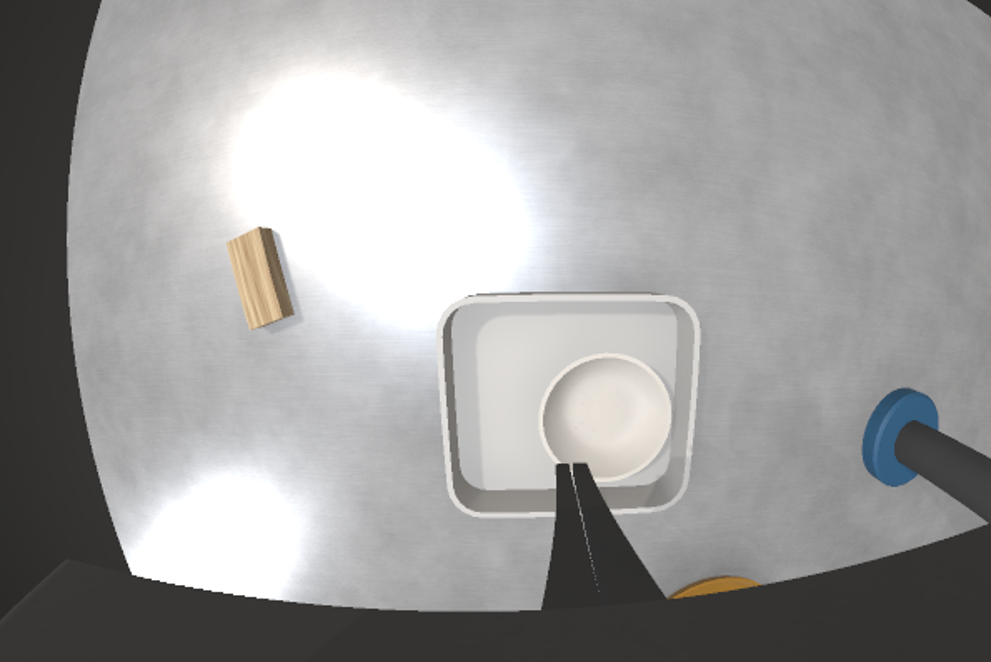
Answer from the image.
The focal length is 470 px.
fingers -> the block at pixel column 258, row 277: lateral, vertical, depth? [cm] A rough figure will do.
left by 20 cm, up by 4 cm, forward by 20 cm
How far is the bowl at pixel column 605, row 416 from the end effector fingertips? [cm] A rough figure will do.
about 22 cm
What would it take, sideways and vertically, for the arm to point at the surface at column 460, row 247? [cm] A rough figure will do.
left by 5 cm, up by 5 cm
How far is the tray at pixel column 515, row 374 from the end effector fingertips? [cm] A rough figure will do.
about 22 cm
Which way to the surface at column 282, row 230 from the tool tip, left or right?
left
Does the surface at column 209, row 175 sit on the left-hand side of the gripper in this picture? Yes or no?
yes
